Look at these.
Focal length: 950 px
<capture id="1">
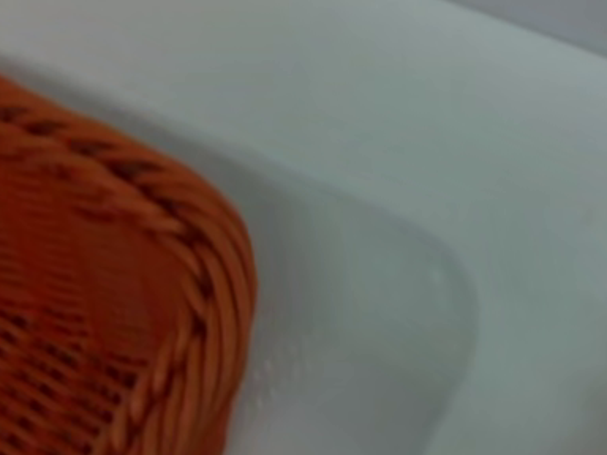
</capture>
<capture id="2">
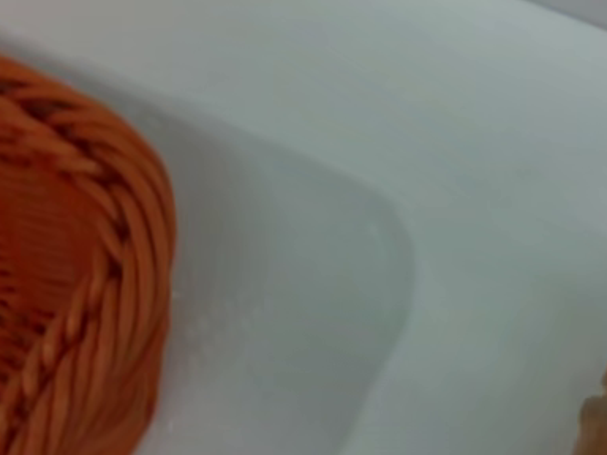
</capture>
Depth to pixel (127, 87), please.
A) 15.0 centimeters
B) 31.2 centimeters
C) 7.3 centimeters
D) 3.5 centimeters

B

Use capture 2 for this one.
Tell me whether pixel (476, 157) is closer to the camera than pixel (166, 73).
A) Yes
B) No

A

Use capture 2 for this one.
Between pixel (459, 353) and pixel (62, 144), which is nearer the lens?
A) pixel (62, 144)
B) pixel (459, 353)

A

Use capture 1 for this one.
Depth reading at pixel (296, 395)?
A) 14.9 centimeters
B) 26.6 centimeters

B

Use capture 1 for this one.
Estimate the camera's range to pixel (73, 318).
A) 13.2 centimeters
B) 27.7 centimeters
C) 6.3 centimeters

B

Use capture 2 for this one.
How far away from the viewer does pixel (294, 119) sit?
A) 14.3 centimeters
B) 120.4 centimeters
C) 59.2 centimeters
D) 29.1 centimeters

D

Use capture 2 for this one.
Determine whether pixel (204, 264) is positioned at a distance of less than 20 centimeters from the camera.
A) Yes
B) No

B

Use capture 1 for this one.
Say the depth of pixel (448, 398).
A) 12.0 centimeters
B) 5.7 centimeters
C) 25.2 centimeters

C

